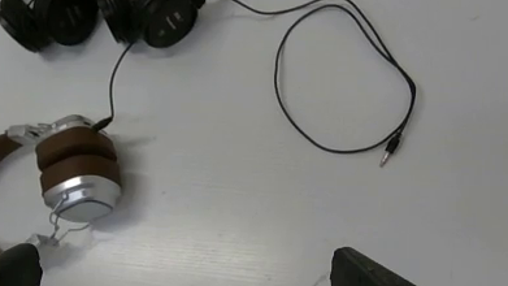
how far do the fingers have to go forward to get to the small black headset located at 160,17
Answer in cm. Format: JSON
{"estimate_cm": 39.4}
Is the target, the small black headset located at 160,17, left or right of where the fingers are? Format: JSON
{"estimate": "left"}
